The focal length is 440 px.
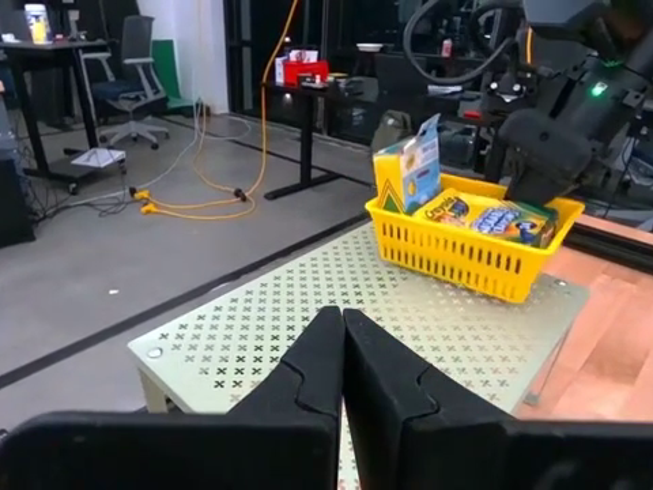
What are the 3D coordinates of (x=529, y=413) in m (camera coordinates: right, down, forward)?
(0.190, 0.157, 0.423)

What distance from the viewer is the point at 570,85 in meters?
0.336

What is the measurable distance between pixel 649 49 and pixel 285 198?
1.979 m

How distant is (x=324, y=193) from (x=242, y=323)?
204.1cm

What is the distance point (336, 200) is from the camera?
7.393 ft

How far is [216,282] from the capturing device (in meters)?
1.583

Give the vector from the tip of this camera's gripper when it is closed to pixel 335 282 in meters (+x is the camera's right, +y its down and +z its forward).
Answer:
(0.004, 0.010, 0.244)

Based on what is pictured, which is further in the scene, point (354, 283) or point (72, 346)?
point (72, 346)

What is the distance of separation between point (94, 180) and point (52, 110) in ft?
1.446

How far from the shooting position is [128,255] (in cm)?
171.0

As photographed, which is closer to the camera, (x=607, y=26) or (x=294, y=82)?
(x=607, y=26)

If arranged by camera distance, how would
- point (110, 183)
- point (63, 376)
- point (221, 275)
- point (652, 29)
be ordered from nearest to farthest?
1. point (652, 29)
2. point (63, 376)
3. point (221, 275)
4. point (110, 183)

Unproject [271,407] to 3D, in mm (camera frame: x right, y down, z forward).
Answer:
(-8, 22, 59)

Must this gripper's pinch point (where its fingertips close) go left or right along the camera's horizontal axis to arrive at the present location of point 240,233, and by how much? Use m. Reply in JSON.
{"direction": "left", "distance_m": 0.382}

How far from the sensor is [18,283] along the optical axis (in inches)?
59.48

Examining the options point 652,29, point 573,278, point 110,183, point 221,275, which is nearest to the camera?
point 652,29

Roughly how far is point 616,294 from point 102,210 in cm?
207.5

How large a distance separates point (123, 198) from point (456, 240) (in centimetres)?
218.3

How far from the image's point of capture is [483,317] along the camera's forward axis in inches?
12.79

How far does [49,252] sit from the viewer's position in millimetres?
1705

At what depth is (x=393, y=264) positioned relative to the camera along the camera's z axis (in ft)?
1.248

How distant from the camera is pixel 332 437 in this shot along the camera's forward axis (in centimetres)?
3.6

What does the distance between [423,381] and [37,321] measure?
5.250 ft

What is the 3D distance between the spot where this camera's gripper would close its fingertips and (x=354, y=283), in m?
0.244

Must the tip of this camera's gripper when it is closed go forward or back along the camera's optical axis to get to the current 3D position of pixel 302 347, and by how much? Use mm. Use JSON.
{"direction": "back", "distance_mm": 29}

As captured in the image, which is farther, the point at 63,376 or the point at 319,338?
the point at 63,376

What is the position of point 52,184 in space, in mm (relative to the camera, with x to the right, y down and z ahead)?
(-1484, -328, 2272)
